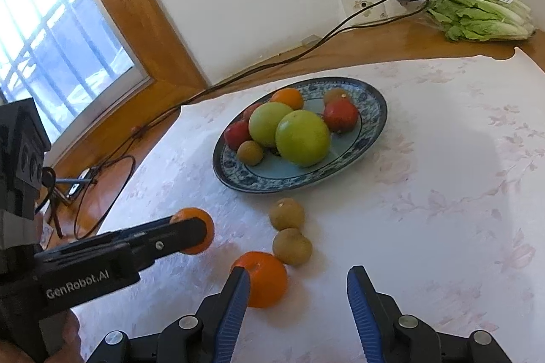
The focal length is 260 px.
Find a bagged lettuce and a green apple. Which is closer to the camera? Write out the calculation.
Bagged lettuce: at (467, 14), depth: about 27.3 cm
Green apple: at (303, 134), depth: about 19.3 cm
Comparison: 19.3 < 27.3
Closer to the camera: green apple
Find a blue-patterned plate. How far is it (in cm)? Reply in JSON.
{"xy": [274, 174], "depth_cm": 22.5}
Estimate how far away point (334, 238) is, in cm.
17.3
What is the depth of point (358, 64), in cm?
33.7
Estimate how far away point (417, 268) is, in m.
0.141
